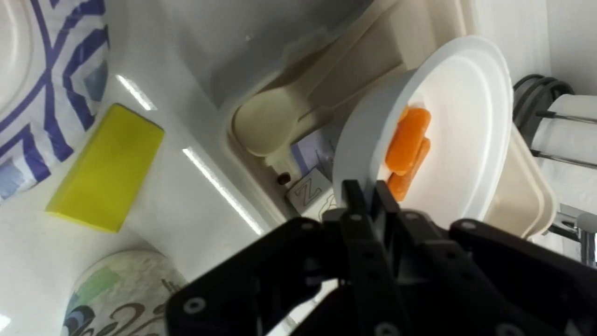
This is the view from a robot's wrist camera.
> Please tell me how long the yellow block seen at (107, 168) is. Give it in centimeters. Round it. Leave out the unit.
6
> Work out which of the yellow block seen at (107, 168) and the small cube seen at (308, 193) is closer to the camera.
yellow block
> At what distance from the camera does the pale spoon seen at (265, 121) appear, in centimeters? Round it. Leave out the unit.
22
